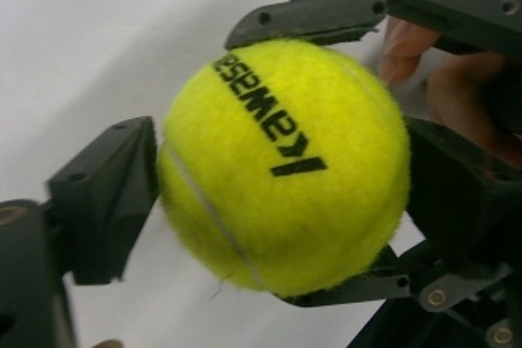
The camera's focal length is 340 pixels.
How wide do my fingers need to spread to hold the yellow tennis ball @ [284, 155], in mm? Just the number.
65
